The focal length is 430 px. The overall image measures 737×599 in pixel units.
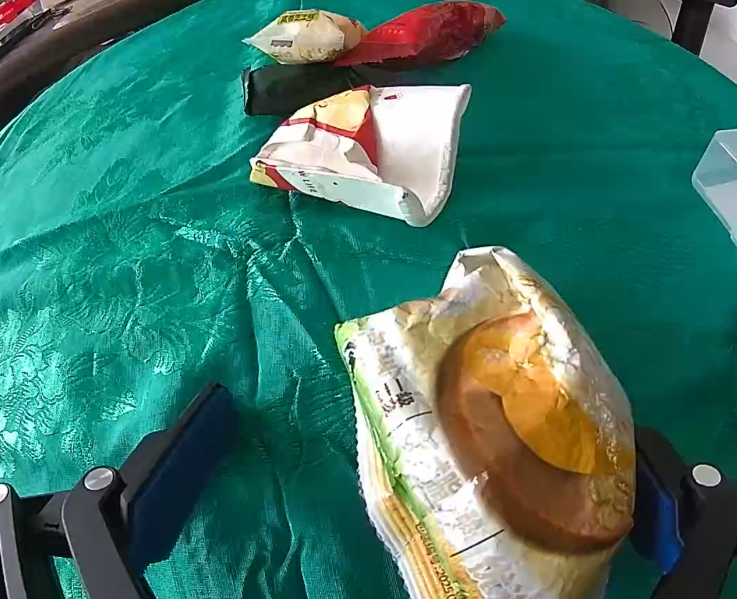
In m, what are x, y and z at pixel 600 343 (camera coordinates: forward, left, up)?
(0.115, -0.070, -0.014)

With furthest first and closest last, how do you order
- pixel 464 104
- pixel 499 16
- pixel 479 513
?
pixel 499 16 → pixel 464 104 → pixel 479 513

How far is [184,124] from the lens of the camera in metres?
0.195

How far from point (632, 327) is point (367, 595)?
11.0 centimetres

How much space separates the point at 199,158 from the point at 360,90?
79mm

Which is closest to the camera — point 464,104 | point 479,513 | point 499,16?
point 479,513

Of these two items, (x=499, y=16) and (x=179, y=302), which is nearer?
(x=179, y=302)

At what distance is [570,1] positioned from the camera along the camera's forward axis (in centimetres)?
28.1

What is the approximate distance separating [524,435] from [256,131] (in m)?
0.170

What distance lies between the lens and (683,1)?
0.423 meters

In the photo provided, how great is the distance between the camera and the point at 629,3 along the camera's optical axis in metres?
0.629

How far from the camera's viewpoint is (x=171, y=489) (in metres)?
0.078

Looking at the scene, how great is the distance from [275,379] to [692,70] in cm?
34.6

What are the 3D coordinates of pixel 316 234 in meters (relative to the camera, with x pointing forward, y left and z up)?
(0.144, 0.018, 0.022)

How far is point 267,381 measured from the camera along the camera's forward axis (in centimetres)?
11.6

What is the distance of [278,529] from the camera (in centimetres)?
9.4

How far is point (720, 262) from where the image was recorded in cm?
12.7

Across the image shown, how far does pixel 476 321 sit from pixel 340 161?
89mm

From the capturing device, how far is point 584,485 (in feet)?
0.205

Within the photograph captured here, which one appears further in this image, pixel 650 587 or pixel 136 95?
pixel 136 95

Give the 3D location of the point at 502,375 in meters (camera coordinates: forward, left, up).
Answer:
(0.076, -0.025, -0.014)

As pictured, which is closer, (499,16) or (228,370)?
(228,370)

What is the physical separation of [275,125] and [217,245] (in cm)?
7.2
